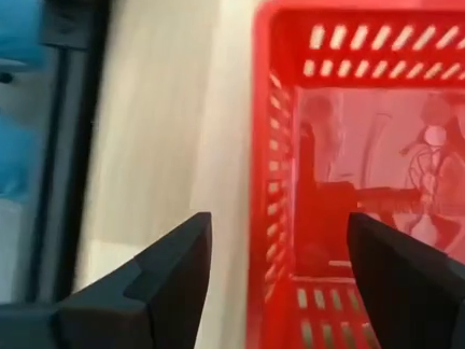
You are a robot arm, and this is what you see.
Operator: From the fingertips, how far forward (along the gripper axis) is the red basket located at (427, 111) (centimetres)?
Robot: 6
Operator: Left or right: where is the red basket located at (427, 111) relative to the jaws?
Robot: right
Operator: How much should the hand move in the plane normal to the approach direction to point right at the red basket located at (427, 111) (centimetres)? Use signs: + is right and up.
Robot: [7, 3]
